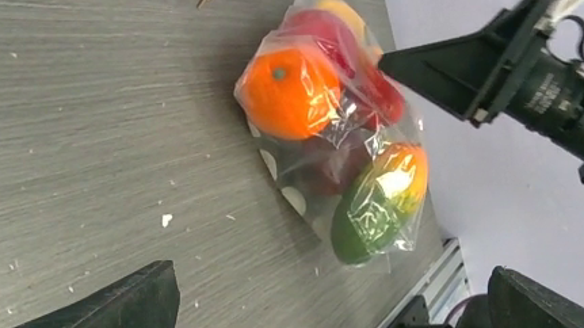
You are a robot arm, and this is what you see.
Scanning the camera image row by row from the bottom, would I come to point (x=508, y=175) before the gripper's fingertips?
no

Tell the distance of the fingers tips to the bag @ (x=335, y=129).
29.1 cm

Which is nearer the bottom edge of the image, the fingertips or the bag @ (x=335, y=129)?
the fingertips

